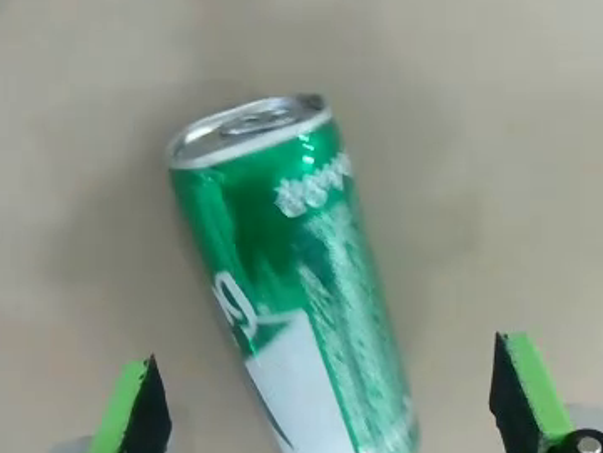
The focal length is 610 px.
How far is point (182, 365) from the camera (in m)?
0.224
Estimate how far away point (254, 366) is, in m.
0.181
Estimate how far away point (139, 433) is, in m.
0.120
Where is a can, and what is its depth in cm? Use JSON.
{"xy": [261, 173], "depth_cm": 15.4}
